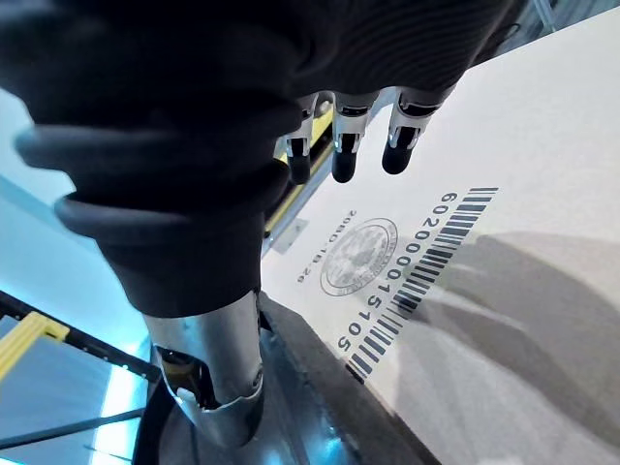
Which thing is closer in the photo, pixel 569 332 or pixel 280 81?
pixel 280 81

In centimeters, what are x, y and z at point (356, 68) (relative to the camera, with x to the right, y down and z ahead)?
(1.2, -3.8, 6.4)

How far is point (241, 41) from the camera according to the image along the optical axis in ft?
0.13

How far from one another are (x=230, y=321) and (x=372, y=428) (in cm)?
6.3

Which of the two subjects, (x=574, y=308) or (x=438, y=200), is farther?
(x=438, y=200)

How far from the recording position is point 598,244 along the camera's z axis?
0.09 m

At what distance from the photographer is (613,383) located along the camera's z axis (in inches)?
2.52

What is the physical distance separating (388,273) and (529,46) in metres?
0.20

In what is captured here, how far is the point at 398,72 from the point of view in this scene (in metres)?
0.07

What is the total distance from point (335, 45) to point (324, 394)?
0.10m

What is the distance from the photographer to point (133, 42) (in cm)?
3.6

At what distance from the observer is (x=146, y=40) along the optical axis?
0.04 metres

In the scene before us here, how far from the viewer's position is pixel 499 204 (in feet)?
0.43

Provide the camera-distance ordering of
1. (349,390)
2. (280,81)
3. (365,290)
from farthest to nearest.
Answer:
1. (365,290)
2. (349,390)
3. (280,81)

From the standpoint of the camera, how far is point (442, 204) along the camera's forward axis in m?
0.16

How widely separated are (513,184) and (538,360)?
86 mm

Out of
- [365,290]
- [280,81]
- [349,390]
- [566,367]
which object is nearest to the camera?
[280,81]

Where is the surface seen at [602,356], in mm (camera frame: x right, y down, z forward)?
(72, 27, 69)

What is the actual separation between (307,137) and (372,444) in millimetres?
121

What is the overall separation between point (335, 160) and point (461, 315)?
93 mm

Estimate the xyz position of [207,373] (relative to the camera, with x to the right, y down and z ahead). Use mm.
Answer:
(-20, 28, 63)

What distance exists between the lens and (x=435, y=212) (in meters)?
0.16
